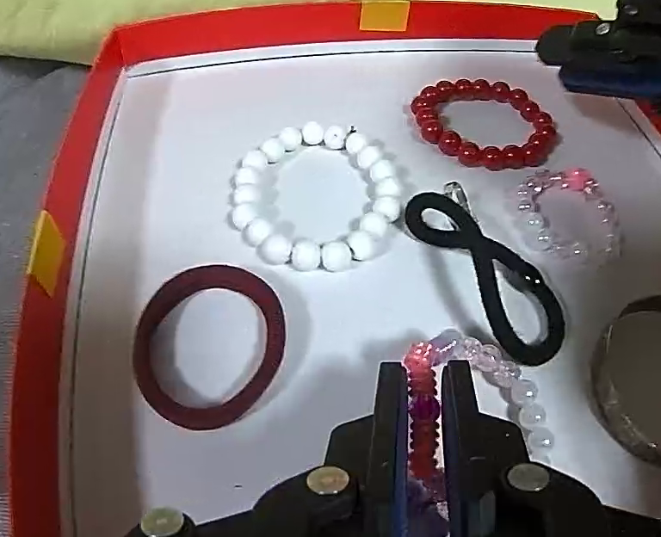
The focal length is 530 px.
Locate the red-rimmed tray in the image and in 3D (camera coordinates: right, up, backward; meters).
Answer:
(71, 201), at (-0.092, 0.022, -0.170)

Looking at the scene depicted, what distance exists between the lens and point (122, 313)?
0.518ft

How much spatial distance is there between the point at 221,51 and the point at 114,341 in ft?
0.510

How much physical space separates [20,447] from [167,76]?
7.22 inches

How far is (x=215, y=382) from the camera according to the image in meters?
0.145

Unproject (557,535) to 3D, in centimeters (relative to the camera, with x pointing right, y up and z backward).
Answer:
(3.1, -3.9, -6.4)

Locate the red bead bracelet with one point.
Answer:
(481,122)

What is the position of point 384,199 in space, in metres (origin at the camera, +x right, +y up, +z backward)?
(0.019, 0.024, -0.185)

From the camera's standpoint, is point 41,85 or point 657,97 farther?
point 41,85

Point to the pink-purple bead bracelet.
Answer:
(421,425)

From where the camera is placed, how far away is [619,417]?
0.134 meters

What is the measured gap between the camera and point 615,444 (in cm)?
13.3

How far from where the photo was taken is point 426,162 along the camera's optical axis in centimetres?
20.2

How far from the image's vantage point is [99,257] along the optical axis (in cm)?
17.1

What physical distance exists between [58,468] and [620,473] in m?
0.157

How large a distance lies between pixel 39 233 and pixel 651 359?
19.8 cm

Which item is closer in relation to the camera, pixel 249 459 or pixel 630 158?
pixel 249 459

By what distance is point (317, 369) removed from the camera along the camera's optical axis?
148 mm

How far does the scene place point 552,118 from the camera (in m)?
0.224
